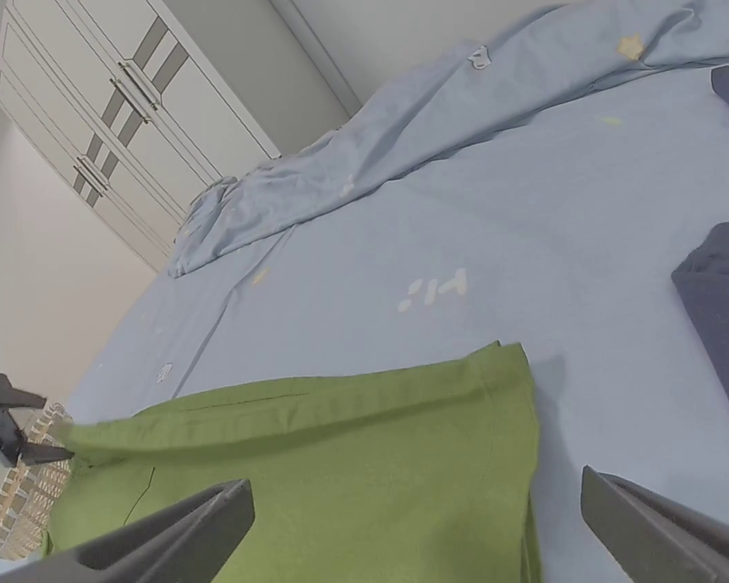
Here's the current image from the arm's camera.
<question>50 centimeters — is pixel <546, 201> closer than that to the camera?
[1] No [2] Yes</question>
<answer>[2] Yes</answer>
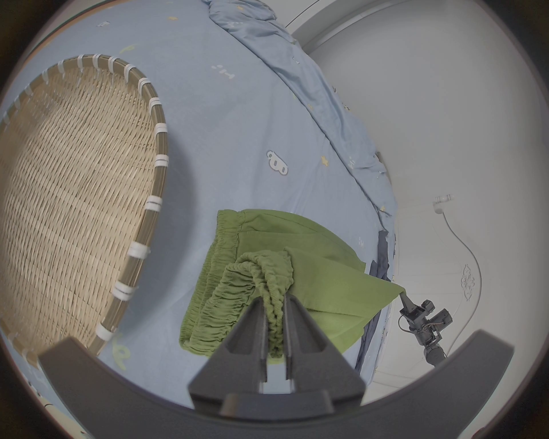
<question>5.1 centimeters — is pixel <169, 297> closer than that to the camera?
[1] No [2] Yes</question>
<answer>[1] No</answer>
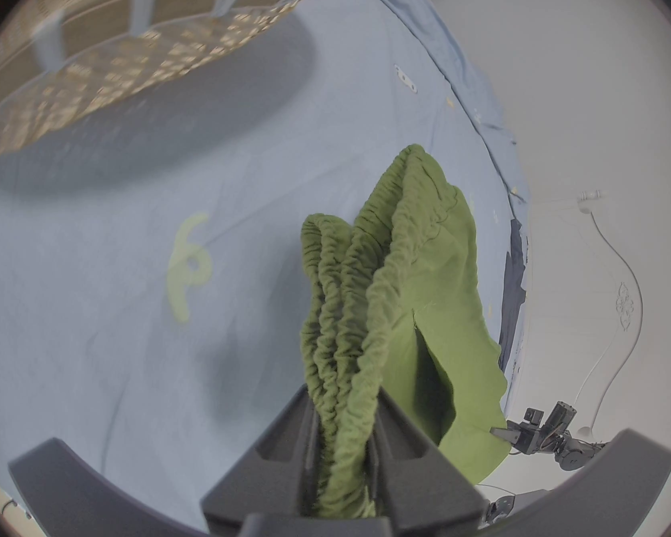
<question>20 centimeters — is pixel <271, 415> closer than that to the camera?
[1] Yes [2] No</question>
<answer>[1] Yes</answer>
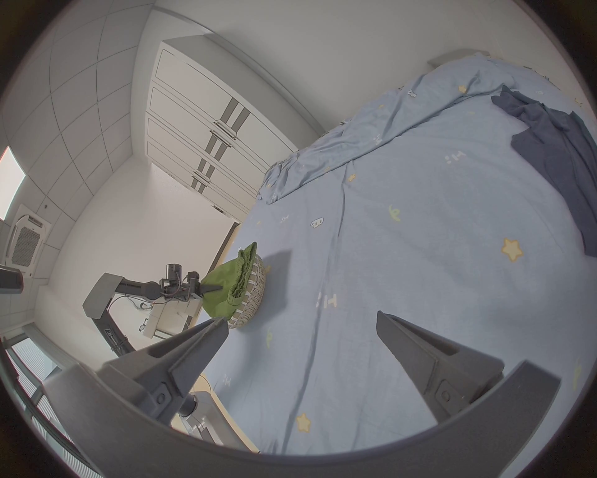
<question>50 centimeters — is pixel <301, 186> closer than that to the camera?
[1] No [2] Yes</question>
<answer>[1] No</answer>
